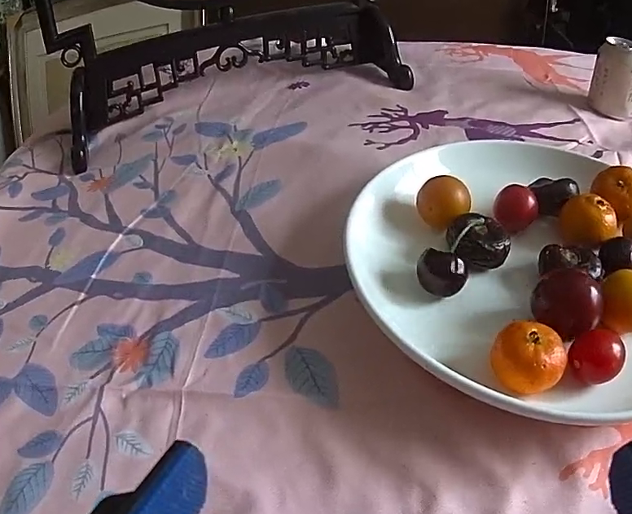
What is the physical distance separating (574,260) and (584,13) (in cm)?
109.0

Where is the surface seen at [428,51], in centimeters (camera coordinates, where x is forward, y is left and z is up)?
(67.2, -15.3, 30.1)

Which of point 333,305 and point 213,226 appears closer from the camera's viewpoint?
point 333,305

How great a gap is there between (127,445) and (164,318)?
90 mm

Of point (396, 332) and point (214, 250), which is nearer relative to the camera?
point (396, 332)

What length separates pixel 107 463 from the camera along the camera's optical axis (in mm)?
229

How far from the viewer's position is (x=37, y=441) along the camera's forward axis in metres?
0.24

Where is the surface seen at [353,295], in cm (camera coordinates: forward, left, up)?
(30.5, -2.3, -2.3)

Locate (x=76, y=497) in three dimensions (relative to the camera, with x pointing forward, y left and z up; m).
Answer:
(0.213, 0.127, -0.116)

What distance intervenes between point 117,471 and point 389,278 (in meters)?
0.19

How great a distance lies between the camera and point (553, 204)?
0.32m

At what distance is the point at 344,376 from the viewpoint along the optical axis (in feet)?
0.86

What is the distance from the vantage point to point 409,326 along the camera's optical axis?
26.7 centimetres

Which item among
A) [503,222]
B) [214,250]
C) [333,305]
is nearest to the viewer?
[333,305]

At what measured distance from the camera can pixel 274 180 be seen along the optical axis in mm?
411

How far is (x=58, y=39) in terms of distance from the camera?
1.498ft

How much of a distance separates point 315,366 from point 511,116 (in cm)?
36.9

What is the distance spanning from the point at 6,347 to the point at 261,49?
1.407 ft

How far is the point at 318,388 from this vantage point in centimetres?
25.7

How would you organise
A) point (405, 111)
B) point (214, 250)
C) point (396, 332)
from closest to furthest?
point (396, 332) → point (214, 250) → point (405, 111)

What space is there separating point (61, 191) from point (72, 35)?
0.567ft

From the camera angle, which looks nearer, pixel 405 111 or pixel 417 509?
pixel 417 509

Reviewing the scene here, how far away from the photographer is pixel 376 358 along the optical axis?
0.878 feet
